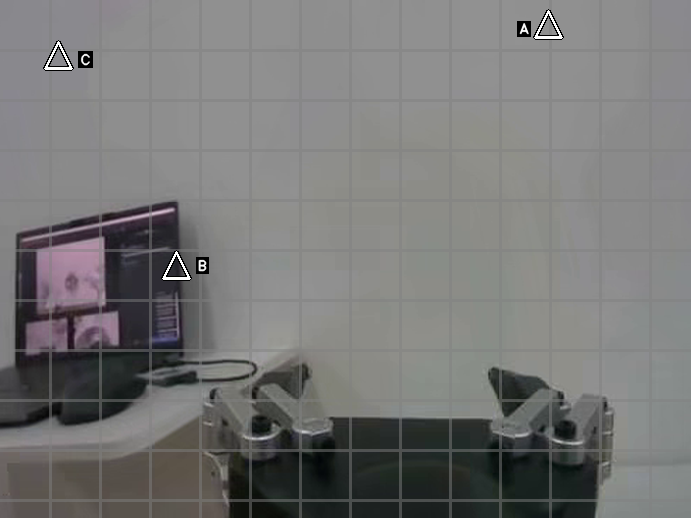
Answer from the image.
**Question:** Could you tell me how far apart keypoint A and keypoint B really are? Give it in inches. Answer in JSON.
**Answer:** {"value_in": 25.3}

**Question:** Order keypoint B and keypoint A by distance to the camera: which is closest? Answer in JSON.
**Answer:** {"value": "keypoint A"}

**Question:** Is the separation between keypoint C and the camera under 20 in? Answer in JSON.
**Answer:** {"value": false}

